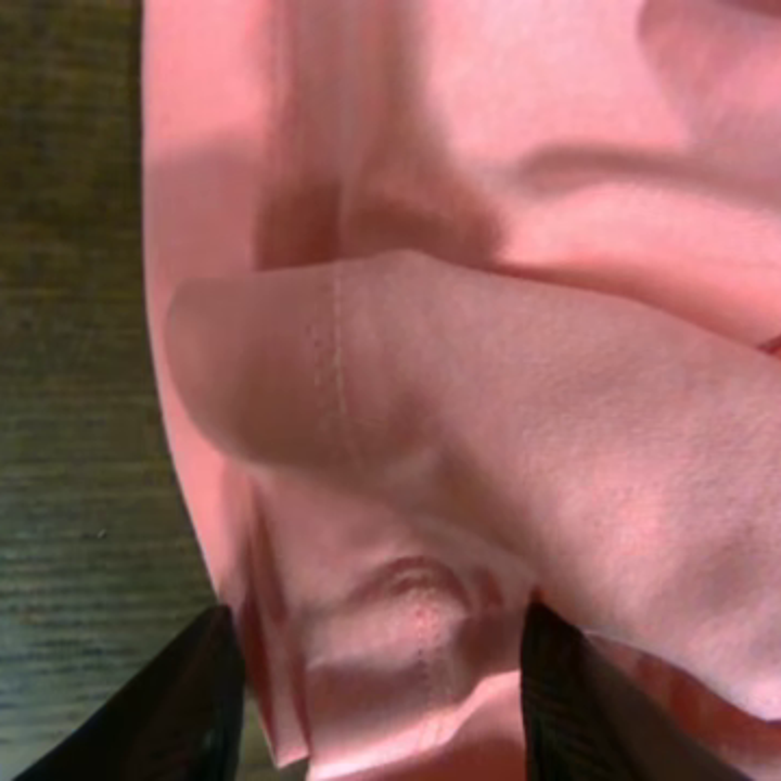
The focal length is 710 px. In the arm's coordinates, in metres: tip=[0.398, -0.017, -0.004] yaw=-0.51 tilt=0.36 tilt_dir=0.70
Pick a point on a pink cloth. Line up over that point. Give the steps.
Pink cloth: pixel (612, 263)
Going straight down, the gripper lands at: (380, 640)
Offset right in the image ≈ 0.030 m
Offset up in the image ≈ 0.051 m
Image right, in the arm's axes = (cos(yaw), sin(yaw)) = (cos(-0.51), sin(-0.51)) = (0.873, -0.488)
Image up, in the arm's axes = (-sin(yaw), cos(yaw)) = (0.488, 0.873)
Move = offset right · image right + offset up · image up = 0.030 · (0.873, -0.488) + 0.051 · (0.488, 0.873) = (0.051, 0.030) m
New position = tip + move = (0.398, -0.017) + (0.051, 0.030) = (0.449, 0.013) m
Distance to move = √(0.051² + 0.030²) = 0.059 m
Already lined up (within 0.02 m)? 0.059 ≥ 0.02, so no
